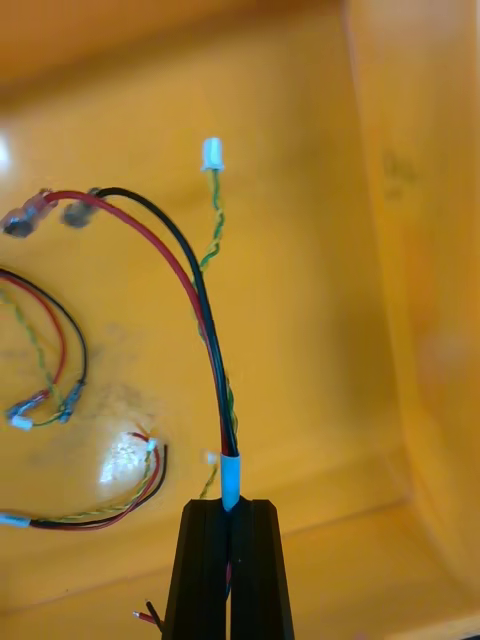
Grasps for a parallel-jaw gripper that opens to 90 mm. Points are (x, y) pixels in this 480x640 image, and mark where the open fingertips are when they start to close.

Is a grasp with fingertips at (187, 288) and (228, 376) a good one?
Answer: Yes

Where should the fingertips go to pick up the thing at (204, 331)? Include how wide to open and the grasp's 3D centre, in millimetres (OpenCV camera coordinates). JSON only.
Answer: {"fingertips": [[185, 313], [234, 302]], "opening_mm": 21, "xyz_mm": [-9, -5, 169]}

